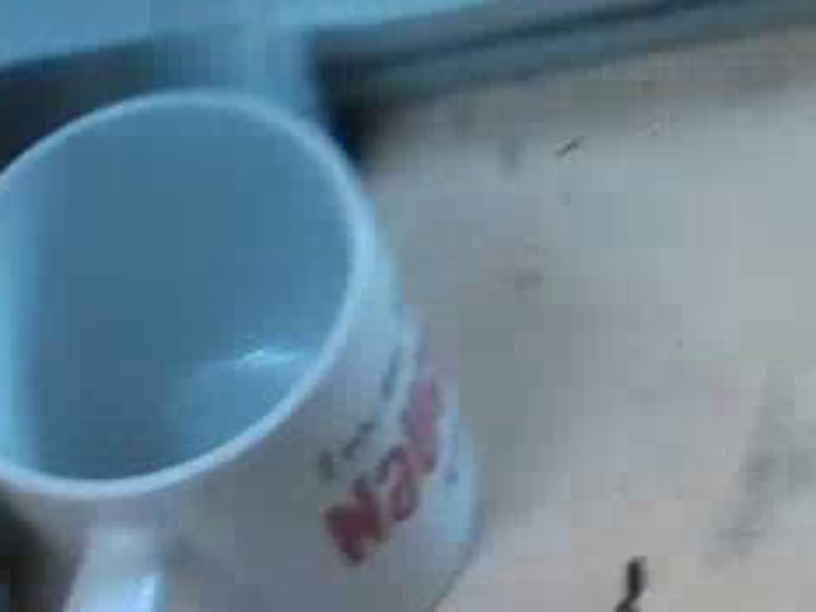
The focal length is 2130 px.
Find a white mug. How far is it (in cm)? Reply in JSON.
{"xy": [176, 358], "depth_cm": 42.7}
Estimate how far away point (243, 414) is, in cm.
43.1
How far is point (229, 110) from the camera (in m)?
0.39
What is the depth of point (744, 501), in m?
0.43
